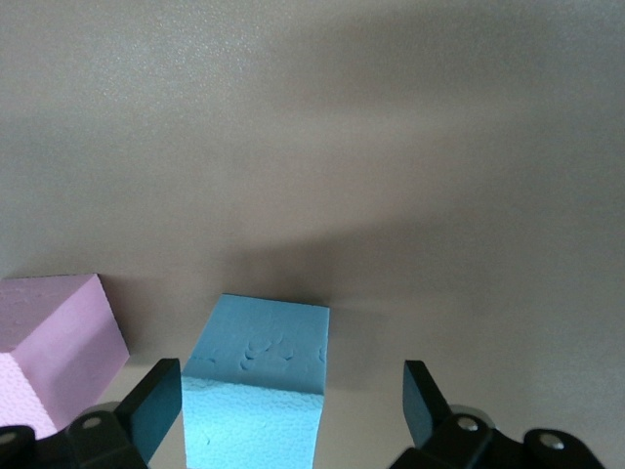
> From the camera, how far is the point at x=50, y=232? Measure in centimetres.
19.6 centimetres
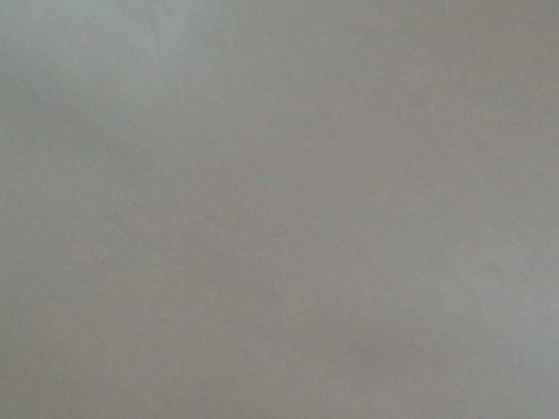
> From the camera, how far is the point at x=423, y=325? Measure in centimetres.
48.0 centimetres
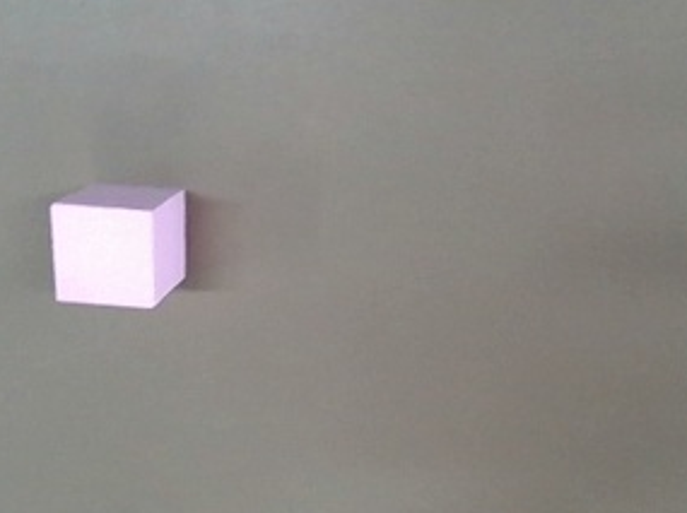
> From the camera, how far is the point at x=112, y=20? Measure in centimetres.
58.4 centimetres
